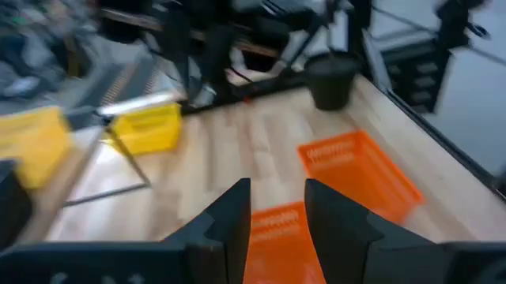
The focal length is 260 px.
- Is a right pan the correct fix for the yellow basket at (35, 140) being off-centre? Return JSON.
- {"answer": "no"}
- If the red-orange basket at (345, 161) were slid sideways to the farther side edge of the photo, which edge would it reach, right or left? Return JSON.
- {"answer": "left"}
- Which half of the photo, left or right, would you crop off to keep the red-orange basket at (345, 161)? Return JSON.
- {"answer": "left"}
